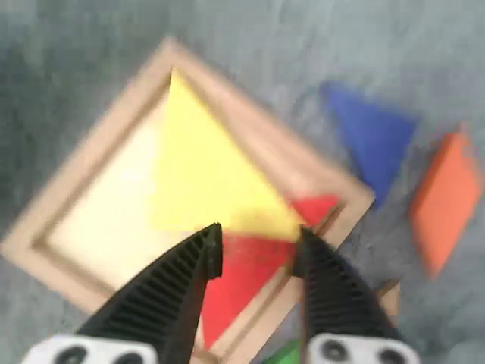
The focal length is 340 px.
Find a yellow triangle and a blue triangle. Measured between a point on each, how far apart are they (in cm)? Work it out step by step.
Yellow triangle: pixel (208, 182), depth ≈ 15.8 cm
Blue triangle: pixel (376, 133), depth ≈ 16.2 cm
Offset in the image plane ≈ 8.2 cm
Depth offset = 16.2 - 15.8 = 0.4 cm
Total distance = √(offset in the image plane² + depth offset²) = √(8.2² + 0.4²) = 8.2 cm
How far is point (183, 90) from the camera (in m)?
0.154
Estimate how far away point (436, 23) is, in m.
0.171
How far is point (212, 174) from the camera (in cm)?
15.8
